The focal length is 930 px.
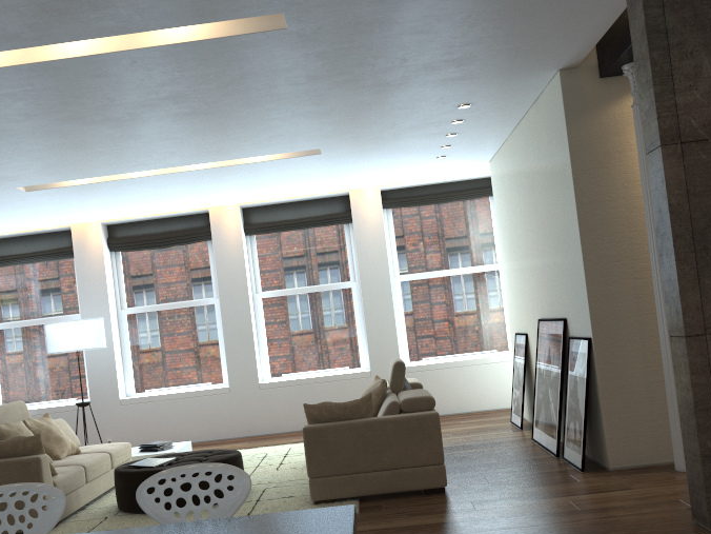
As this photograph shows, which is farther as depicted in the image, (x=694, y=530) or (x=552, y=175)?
(x=552, y=175)

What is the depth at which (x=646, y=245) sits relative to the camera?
702cm

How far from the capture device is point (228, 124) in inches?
296

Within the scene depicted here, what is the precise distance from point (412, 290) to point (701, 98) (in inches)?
296

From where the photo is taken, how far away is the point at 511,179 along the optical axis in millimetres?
9712

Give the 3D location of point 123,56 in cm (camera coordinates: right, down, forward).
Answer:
(-136, -123, 544)

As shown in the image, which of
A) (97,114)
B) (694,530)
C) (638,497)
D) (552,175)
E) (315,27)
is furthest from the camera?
(552,175)

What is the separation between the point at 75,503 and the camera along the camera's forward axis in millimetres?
7387

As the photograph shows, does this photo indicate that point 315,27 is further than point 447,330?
No

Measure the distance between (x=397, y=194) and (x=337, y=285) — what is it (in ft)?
4.73

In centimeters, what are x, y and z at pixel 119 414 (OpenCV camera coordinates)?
(-308, 192, 1197)

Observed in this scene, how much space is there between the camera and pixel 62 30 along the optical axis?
4877mm

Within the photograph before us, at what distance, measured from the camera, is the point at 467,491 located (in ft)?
22.0

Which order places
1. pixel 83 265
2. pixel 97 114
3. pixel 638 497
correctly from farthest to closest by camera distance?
pixel 83 265 → pixel 97 114 → pixel 638 497

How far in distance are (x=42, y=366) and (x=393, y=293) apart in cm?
482

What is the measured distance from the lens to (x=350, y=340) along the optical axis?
1232cm

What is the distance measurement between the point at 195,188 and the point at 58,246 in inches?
122

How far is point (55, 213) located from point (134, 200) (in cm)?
102

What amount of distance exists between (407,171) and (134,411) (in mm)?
4695

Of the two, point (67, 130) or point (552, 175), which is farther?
point (552, 175)

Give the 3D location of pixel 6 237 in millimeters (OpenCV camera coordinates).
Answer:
(-4701, -399, 12399)

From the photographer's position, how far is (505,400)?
11.9m

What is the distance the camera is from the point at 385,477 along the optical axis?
671 centimetres
